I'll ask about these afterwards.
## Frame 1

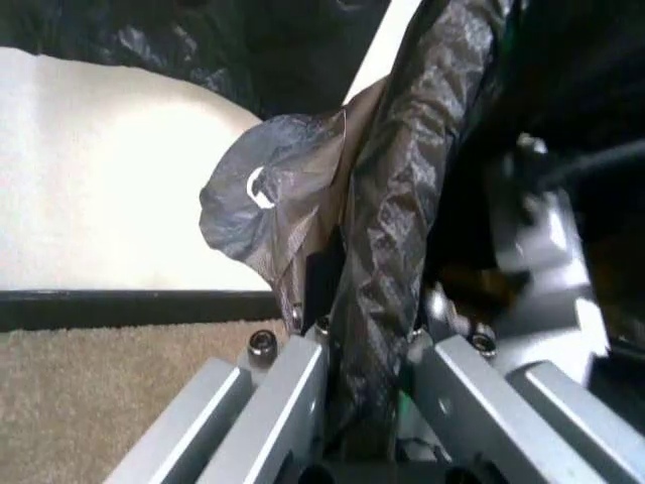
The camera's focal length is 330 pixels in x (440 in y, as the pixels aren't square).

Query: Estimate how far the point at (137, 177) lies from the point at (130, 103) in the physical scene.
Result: 0.069 m
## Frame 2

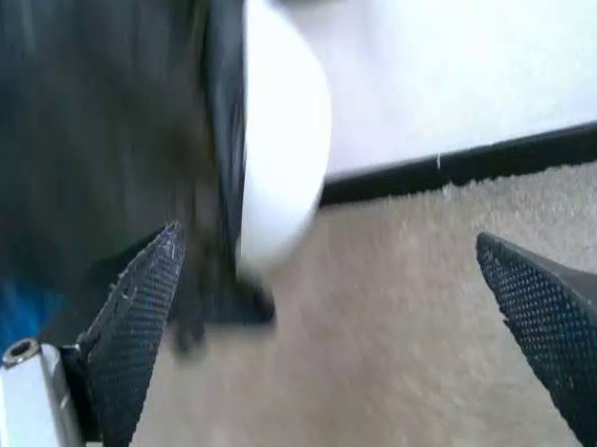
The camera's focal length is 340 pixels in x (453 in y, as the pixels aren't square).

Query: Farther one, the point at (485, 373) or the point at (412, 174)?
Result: The point at (412, 174)
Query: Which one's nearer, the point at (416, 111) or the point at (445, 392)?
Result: The point at (445, 392)
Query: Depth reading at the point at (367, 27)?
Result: 0.468 m
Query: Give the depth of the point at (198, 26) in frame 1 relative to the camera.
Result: 0.297 m
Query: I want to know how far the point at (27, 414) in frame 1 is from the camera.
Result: 0.374 m
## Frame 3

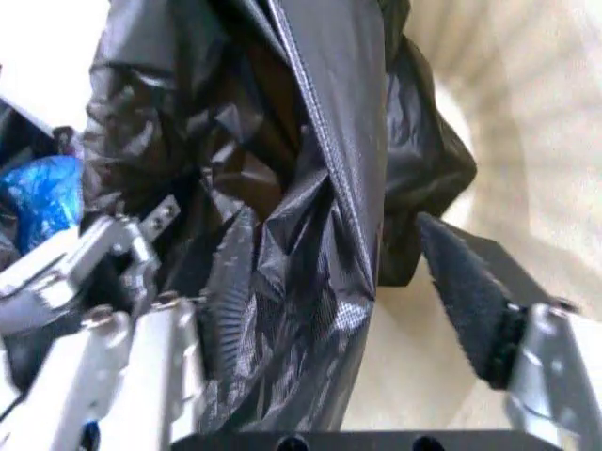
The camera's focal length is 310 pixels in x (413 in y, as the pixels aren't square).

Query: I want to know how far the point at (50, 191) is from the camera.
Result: 0.509 m
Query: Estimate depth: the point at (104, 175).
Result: 0.165 m
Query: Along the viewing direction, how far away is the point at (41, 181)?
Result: 0.515 m
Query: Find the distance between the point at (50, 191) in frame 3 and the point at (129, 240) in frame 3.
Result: 0.469 m
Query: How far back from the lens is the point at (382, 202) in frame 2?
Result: 0.633 m
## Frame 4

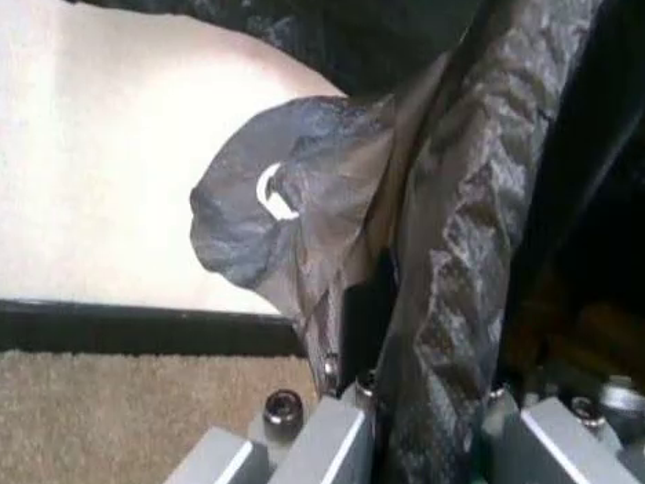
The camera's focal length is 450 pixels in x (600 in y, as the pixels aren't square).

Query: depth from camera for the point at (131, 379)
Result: 0.498 m
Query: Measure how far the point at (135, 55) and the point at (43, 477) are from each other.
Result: 0.289 m
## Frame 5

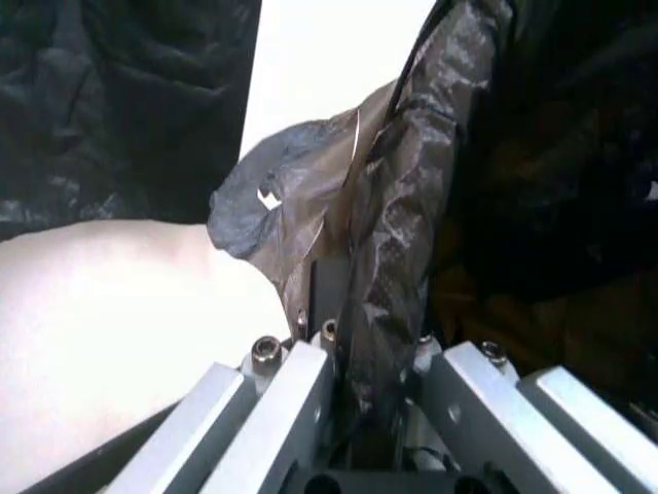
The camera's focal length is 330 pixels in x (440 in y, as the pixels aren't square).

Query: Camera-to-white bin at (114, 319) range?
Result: 0.402 m
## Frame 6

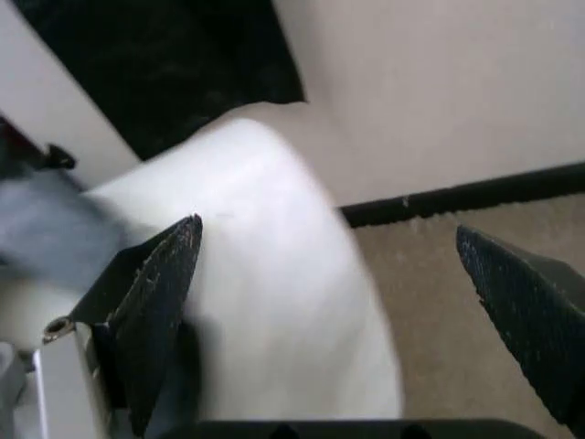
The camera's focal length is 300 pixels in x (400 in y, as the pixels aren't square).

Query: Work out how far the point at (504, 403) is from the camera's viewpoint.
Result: 0.409 m
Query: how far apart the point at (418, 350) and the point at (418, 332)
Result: 0.024 m
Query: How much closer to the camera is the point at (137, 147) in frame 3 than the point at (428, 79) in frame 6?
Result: 0.220 m
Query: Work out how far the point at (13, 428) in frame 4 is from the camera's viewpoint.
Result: 0.425 m
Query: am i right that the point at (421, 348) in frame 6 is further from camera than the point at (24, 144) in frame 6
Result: No
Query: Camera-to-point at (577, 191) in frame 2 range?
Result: 0.506 m
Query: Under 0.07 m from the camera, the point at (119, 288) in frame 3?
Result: No
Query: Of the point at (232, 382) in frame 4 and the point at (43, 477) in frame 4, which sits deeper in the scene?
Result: The point at (232, 382) in frame 4
